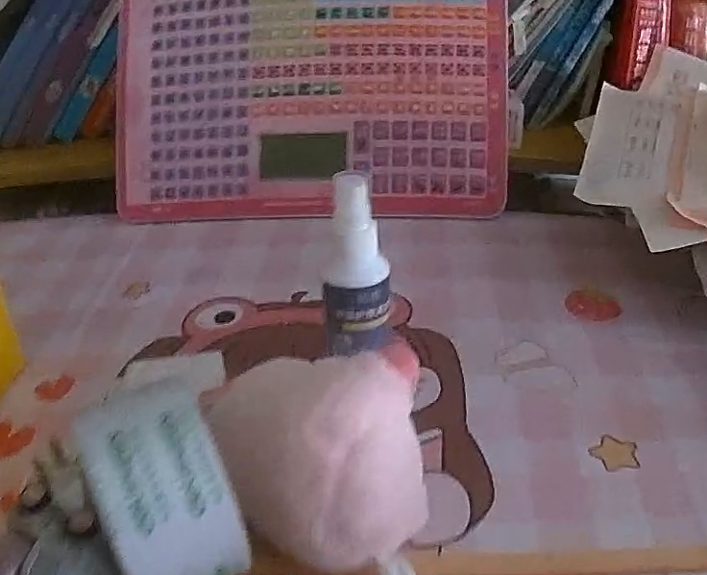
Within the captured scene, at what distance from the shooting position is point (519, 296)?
1.491 feet

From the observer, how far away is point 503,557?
0.906ft

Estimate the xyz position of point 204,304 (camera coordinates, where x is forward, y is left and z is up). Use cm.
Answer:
(46.3, 9.7, -0.9)

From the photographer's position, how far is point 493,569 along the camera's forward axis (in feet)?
0.890

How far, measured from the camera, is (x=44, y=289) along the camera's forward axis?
19.61 inches

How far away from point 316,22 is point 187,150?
0.476 ft

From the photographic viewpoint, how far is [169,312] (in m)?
0.458

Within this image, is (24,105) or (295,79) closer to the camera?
(295,79)

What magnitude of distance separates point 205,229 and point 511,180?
0.250 meters

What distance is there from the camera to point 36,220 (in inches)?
24.22

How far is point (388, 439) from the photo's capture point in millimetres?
252

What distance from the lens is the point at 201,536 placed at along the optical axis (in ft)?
0.749

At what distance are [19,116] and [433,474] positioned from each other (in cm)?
57.6

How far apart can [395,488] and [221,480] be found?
6.4 cm

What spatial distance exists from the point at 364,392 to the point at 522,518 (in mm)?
101

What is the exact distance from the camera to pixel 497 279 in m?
0.475

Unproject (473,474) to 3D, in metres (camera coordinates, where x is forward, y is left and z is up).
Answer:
(0.320, -0.055, -0.085)

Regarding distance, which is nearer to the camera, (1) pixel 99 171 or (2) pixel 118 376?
(2) pixel 118 376

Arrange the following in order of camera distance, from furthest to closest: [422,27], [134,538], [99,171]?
[99,171]
[422,27]
[134,538]

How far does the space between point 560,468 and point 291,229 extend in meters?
0.302

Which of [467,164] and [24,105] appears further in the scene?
[24,105]

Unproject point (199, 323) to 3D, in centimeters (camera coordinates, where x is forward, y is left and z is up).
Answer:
(44.5, 9.7, -2.1)

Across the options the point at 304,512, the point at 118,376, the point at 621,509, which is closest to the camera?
the point at 304,512
